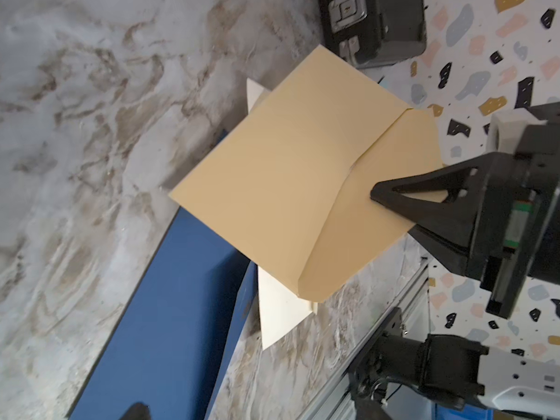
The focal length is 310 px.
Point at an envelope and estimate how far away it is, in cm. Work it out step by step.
Position in the image: (277, 189)
Edges: (253, 108), (390, 245)
Apparent span = √((390 - 253)² + (245 - 108)²) = 194 px
Physical span ≈ 13.9 cm
Depth = focal length × physical span / apparent span = 310 × 13.9 / 194 = 22.2 cm
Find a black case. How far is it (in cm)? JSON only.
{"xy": [382, 39], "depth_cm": 33.6}
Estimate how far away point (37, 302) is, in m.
0.17
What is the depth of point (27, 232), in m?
0.16
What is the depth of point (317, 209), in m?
0.23
